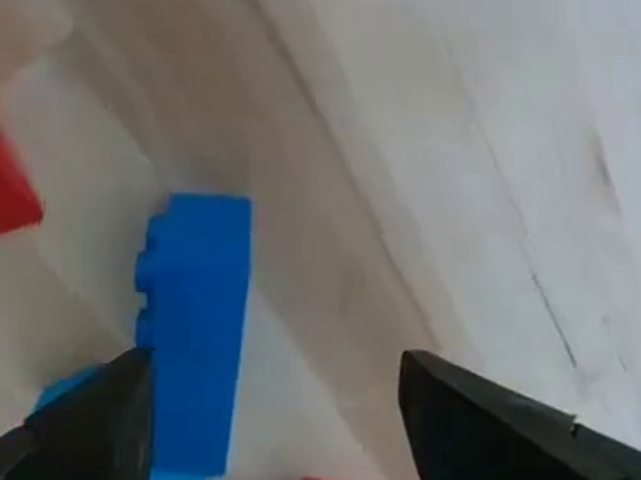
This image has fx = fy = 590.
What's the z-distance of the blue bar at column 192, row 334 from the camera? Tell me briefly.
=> I'd say 12.8 centimetres.
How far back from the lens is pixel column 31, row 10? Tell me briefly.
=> About 12.0 centimetres.
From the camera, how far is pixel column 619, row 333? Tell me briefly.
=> 18.3 centimetres or so.
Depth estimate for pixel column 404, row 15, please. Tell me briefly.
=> Roughly 13.2 centimetres.
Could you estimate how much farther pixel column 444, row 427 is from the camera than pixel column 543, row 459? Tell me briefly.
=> Pixel column 444, row 427 is farther by 2.1 centimetres.
